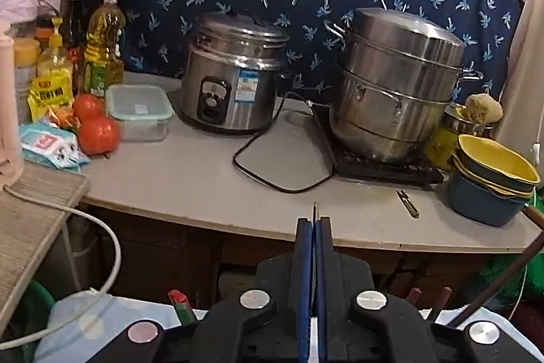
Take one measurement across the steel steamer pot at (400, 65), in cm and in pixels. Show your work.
True span ≈ 33.6 cm
Opposite edges: (332, 131), (429, 21)
Apparent span = √((429 − 332)² + (131 − 21)²) = 147 px
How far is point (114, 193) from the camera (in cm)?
54.6
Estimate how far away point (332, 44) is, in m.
1.091
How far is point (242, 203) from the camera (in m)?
0.633
